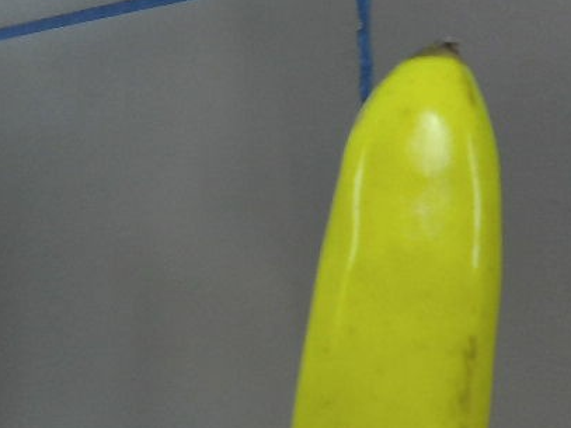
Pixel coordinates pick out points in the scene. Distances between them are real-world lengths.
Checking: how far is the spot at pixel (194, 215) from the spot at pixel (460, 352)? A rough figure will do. 352 mm
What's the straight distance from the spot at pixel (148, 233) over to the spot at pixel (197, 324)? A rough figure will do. 76 mm
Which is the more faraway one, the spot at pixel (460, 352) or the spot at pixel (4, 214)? The spot at pixel (4, 214)
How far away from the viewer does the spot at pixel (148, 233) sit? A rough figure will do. 467 mm
